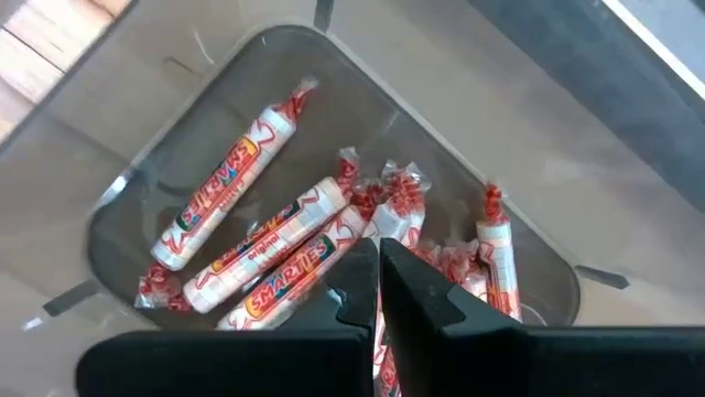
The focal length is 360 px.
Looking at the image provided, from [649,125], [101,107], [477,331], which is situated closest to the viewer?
[477,331]

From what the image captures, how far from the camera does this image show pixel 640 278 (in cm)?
15.8

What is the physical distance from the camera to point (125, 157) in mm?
127

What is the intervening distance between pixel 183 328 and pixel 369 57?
0.12m

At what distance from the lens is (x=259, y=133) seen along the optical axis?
0.391ft

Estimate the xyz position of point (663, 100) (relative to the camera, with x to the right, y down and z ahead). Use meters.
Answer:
(0.123, -0.038, 0.139)

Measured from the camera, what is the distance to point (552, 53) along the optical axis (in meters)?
0.14

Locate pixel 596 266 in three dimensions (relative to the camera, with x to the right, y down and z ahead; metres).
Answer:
(0.105, 0.030, 0.152)

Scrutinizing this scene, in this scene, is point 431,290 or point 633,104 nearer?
point 431,290

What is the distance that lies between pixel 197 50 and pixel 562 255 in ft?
0.54

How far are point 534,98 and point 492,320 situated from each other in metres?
0.12

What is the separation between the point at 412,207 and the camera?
12.7 centimetres

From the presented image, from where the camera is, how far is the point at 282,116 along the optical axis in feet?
0.40

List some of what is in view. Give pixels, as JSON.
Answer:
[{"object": "clear bin", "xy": [165, 121]}]

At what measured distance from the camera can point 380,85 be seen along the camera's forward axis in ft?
0.45

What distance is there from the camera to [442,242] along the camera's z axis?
0.466 feet

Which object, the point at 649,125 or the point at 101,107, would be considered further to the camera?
the point at 649,125

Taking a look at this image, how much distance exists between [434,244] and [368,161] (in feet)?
0.13
